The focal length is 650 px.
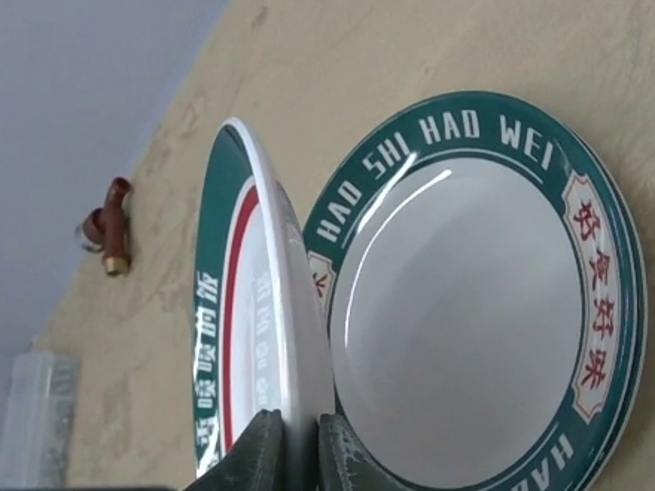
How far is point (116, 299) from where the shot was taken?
0.675m

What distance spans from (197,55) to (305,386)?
543mm

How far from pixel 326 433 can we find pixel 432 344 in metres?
0.183

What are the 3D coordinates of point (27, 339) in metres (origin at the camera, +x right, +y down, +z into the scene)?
(-0.449, 0.141, 0.947)

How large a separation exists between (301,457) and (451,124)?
0.206 meters

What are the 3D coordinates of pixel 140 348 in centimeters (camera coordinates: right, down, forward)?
(-17.5, 9.7, 59.6)

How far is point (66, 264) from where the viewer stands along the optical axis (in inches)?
32.66

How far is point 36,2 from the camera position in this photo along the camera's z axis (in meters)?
0.559

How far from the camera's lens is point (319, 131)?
0.426 metres

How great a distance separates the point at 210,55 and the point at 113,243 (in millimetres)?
214

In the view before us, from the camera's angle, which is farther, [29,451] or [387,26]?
[29,451]

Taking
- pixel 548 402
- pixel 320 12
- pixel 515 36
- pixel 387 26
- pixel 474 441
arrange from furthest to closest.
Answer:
pixel 320 12
pixel 387 26
pixel 515 36
pixel 474 441
pixel 548 402

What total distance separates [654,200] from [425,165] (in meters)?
0.103

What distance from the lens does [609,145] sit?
10.18 inches

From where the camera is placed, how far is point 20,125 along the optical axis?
0.653m

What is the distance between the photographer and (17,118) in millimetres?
646

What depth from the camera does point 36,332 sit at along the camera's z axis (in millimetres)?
938

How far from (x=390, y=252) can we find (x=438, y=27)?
0.128 meters

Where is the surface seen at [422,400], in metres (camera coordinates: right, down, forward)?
(0.042, 0.070, 0.290)

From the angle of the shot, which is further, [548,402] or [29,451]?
[29,451]

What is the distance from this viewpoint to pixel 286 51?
483mm

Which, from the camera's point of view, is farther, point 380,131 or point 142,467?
point 142,467

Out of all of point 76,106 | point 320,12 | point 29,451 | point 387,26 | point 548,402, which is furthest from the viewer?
point 29,451
